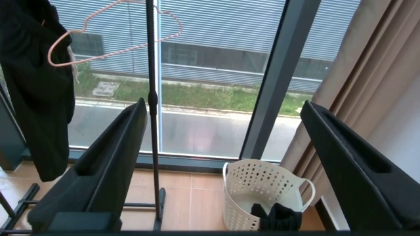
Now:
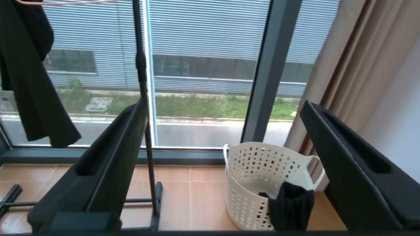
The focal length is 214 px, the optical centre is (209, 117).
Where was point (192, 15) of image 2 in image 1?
[204, 4]
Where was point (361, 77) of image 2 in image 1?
[374, 83]
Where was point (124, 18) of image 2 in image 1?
[132, 4]
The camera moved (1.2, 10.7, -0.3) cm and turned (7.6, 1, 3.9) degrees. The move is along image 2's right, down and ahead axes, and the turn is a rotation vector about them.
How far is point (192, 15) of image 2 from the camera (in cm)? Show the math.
In image 1: (204, 4)
Lens distortion: small
Without the rotation = (204, 4) rotated by (-7.6, -1, -3.9) degrees = (194, 39)
Disparity in y = 39 - 15 = 24 px
Pixels from centre = 39 - 117 = -78 px
Depth = (focal length · move down - pixels from centre · move ahead) / disparity = (214 · 10.7 - (-78) · (-0.3)) / 24 = (2289.8 - 23.4) / 24 = 2266.4 / 24 = 94.4 cm
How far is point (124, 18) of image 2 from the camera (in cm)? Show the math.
In image 1: (132, 4)
Lens distortion: small
Without the rotation = (132, 4) rotated by (-7.6, -1, -3.9) degrees = (126, 43)
Disparity in y = 43 - 18 = 25 px
Pixels from centre = 43 - 117 = -74 px
Depth = (focal length · move down - pixels from centre · move ahead) / disparity = (214 · 10.7 - (-74) · (-0.3)) / 25 = (2289.8 - 22.2) / 25 = 2267.6 / 25 = 90.7 cm
